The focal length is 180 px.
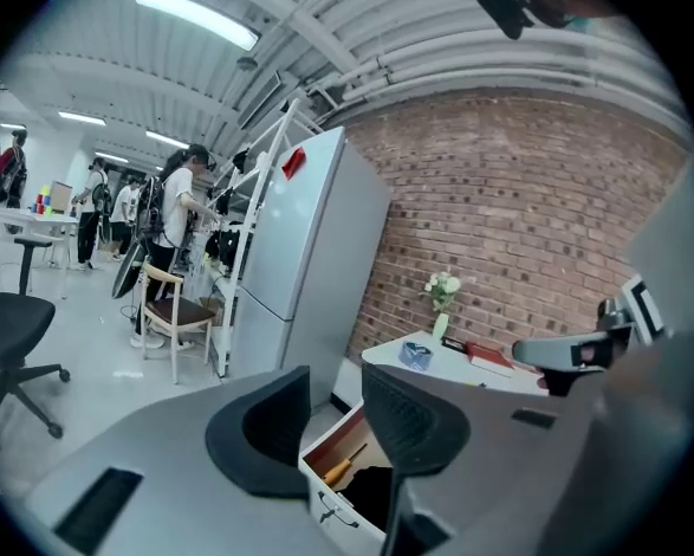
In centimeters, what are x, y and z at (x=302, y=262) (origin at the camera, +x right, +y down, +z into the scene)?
(-16.9, -6.1, 65.6)

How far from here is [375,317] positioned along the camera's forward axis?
1.092 m

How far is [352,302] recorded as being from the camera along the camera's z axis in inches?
39.95

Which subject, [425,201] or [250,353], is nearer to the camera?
[250,353]

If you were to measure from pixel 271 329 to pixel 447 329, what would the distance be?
850 mm

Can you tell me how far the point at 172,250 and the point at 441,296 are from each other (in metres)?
1.678

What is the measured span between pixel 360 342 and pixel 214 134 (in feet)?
13.979

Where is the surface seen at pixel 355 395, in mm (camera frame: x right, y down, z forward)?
(63, 788, 1061)

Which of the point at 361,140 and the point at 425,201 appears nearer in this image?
the point at 425,201

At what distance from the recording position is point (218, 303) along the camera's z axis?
1.115 metres

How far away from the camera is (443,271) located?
89.1cm

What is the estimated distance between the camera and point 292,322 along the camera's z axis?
0.696 m

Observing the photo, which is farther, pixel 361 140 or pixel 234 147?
pixel 234 147

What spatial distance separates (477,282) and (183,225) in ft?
6.111

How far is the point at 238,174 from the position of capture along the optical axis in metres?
1.438

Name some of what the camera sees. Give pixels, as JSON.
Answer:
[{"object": "screwdriver", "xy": [341, 467]}]

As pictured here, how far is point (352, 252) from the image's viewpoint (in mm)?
897

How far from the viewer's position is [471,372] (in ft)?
1.551
